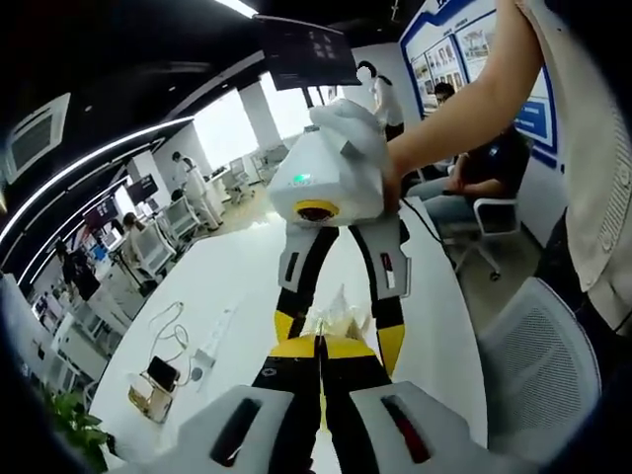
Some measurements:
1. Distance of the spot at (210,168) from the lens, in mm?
Approx. 4999 mm.
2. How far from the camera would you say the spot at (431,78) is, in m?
Approx. 2.23 m.
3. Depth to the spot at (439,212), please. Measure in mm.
Approx. 1067 mm.
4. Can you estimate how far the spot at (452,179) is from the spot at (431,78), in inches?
Approx. 105 in.
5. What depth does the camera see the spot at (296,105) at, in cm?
Approx. 397 cm.
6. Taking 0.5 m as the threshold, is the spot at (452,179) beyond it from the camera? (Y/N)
Y.
